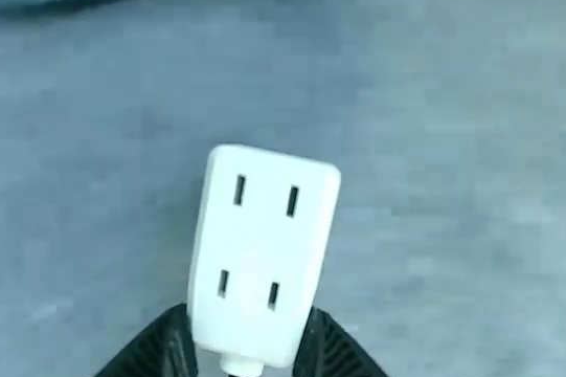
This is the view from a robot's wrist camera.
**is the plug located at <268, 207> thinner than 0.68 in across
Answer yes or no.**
No.

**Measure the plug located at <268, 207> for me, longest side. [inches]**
Approx. 2.3 in.

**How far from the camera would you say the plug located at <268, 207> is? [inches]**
Approx. 4.3 in.

